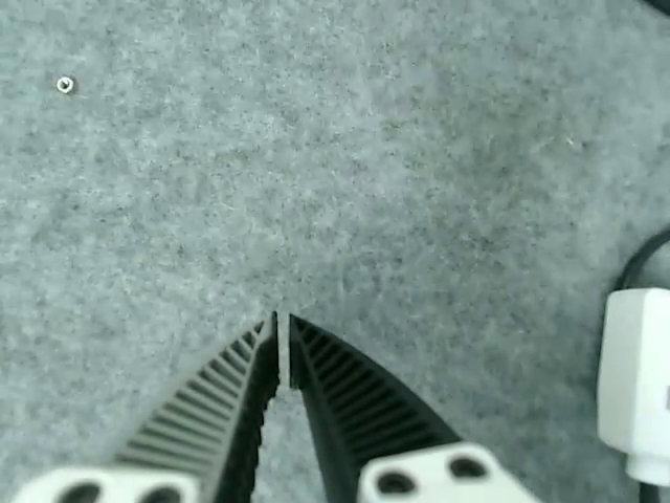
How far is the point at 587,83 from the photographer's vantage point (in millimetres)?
176

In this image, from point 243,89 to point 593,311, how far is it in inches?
5.72

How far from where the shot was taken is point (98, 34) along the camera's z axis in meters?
0.169

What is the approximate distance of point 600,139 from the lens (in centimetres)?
17.3

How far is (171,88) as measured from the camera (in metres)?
0.167

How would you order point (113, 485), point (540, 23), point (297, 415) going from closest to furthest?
point (113, 485) → point (297, 415) → point (540, 23)

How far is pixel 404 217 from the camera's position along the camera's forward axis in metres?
0.166

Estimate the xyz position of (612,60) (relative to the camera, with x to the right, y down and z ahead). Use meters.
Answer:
(0.105, -0.072, 0.178)

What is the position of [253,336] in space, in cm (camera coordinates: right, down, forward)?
(-1.9, 2.0, 11.4)

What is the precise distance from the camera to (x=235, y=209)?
16.3 centimetres

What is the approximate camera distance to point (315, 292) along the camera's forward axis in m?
0.161

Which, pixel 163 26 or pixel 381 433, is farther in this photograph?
pixel 163 26

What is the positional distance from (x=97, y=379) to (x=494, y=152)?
15.6 cm

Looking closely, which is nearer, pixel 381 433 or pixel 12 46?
pixel 381 433

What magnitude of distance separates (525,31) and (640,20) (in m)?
0.047

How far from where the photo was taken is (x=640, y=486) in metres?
0.158

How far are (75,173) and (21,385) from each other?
7.1 centimetres

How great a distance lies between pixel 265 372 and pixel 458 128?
112 mm

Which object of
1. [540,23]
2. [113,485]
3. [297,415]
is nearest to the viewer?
[113,485]

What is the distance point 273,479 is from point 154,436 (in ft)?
0.265

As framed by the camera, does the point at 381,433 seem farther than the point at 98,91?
No

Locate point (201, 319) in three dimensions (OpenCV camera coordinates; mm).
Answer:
(-44, 22, 158)

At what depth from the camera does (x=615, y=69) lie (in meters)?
0.178
